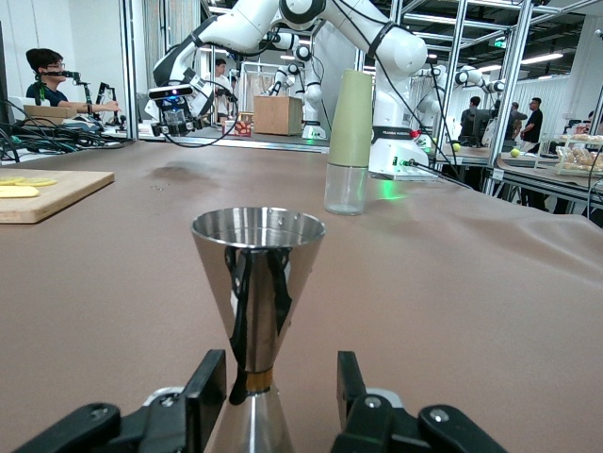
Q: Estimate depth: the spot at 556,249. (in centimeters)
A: Estimated at 52.0 centimeters.
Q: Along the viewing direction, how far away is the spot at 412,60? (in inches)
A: The depth is 41.0 inches.
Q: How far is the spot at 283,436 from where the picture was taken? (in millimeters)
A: Somewhere near 145 millimeters.
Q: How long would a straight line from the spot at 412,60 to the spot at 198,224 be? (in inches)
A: Around 43.0 inches.
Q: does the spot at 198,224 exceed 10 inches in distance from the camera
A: no
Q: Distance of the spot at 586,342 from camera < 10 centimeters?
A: no
